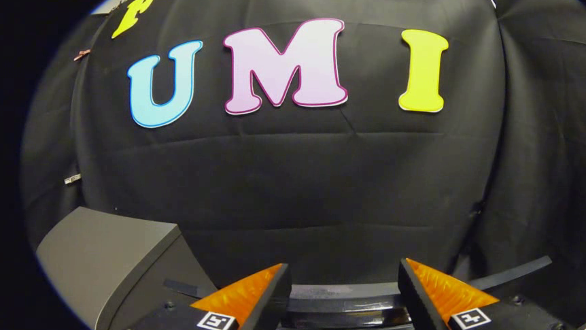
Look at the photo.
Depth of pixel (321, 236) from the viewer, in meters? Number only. 0.727
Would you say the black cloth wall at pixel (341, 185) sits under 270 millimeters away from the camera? no
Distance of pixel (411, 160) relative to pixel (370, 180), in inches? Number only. 5.9
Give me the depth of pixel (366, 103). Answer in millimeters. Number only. 579
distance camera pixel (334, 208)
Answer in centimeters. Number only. 69.0
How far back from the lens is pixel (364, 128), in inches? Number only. 23.7
